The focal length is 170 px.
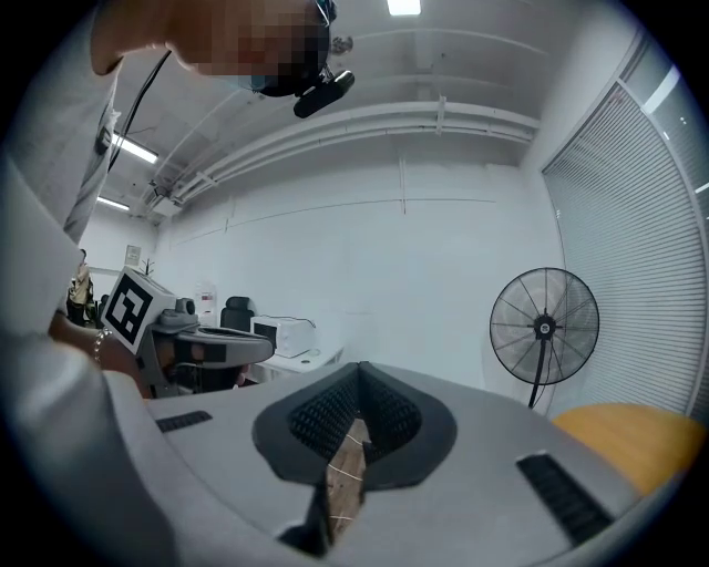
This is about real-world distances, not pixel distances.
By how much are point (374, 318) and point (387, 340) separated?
23.2cm

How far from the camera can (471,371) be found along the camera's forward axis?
1.262 m

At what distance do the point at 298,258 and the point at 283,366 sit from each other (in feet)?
3.666

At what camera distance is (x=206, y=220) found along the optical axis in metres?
2.380

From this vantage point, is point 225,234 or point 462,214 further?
point 225,234

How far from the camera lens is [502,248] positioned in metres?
1.286

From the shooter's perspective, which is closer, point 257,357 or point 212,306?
point 257,357

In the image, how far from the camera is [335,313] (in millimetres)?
1609

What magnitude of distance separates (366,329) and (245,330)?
1441mm

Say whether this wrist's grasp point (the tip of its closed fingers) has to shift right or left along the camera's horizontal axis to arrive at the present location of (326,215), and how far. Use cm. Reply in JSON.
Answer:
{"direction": "left", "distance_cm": 33.7}

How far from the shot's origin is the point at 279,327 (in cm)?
114.9

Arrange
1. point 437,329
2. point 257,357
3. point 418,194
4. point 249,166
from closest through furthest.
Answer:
point 257,357 < point 437,329 < point 418,194 < point 249,166

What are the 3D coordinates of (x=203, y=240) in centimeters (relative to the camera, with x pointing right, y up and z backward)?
(-276.5, 73.0, -233.5)

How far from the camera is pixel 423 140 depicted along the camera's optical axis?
158.3 cm

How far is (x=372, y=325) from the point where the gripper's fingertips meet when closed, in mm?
1459

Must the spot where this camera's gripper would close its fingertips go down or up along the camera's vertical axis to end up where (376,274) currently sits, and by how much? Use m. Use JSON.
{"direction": "up", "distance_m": 0.124}

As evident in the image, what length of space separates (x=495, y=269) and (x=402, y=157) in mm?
1528

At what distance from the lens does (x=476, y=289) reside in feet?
4.345

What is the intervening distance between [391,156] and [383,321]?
1.805 metres

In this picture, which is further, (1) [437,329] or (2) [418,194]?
(2) [418,194]

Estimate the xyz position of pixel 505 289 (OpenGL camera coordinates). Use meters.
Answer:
(1.089, -0.059, -1.007)

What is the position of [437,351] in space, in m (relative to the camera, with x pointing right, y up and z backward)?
(0.706, -0.626, -1.362)

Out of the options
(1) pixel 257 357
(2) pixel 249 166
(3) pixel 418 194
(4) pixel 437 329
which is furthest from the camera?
(2) pixel 249 166

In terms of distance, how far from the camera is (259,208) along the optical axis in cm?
200.7

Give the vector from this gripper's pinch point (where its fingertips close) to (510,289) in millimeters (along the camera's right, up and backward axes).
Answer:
(1119, -5, -877)

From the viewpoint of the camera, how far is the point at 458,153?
1.474m

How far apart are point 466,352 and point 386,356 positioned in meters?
0.742
